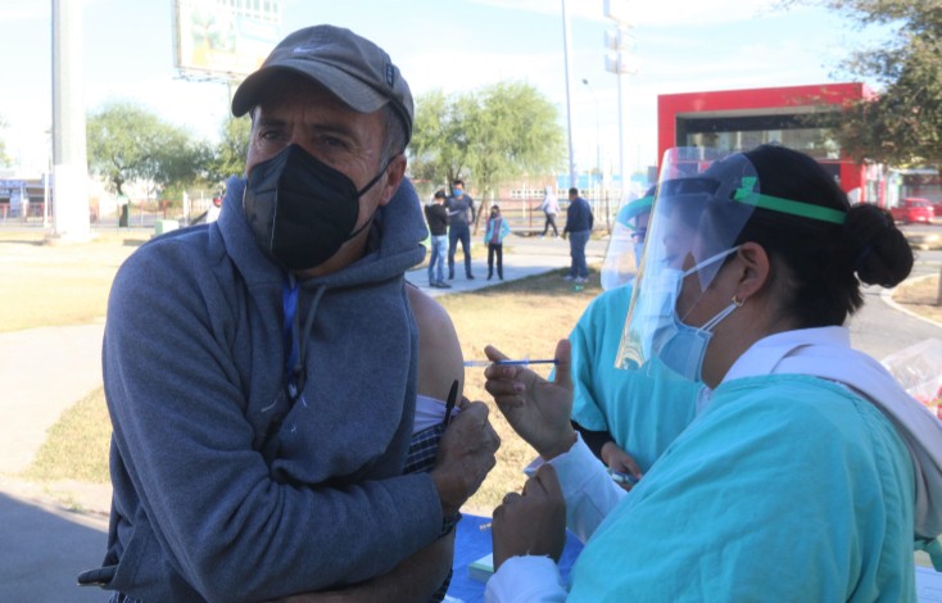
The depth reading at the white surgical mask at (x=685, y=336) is one hundred fifty-eight centimetres.
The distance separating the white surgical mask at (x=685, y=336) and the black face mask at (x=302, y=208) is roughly forty-eight centimetres.
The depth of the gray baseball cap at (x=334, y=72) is one hundred fifty-four centimetres.
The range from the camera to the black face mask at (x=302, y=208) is one hundred fifty-five centimetres.
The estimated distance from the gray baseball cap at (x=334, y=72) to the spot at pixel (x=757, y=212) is fifty-two centimetres.
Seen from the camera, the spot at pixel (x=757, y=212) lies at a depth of one hundred fifty-two centimetres.
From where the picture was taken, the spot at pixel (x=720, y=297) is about one hundred fifty-three centimetres away.
